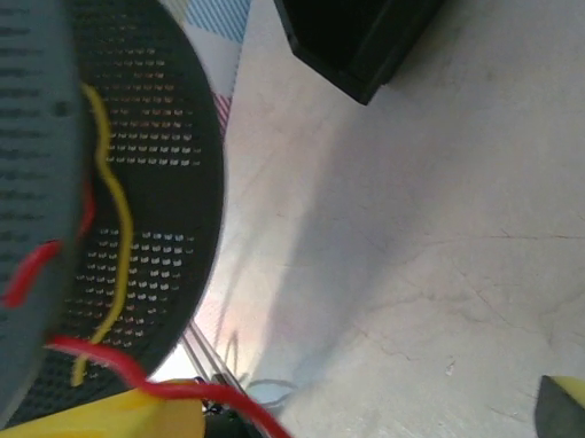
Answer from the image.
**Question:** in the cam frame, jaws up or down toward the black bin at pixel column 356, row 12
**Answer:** The answer is up.

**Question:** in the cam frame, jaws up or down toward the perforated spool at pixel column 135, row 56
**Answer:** The answer is up.

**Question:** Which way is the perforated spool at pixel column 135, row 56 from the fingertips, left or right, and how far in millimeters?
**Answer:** My estimate is 83 millimetres left.

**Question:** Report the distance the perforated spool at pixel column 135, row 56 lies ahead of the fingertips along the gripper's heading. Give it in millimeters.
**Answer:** About 104 millimetres along the axis.

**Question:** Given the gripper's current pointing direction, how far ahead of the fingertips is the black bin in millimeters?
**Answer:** The black bin is 398 millimetres ahead.

